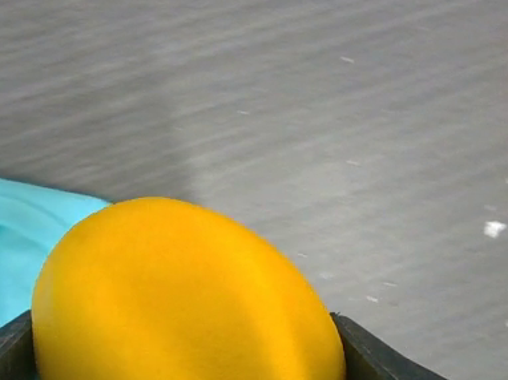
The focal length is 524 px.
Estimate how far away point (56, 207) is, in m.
0.25
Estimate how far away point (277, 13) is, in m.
0.26
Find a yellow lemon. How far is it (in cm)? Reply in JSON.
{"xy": [189, 357], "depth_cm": 10.0}
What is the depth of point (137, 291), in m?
0.10
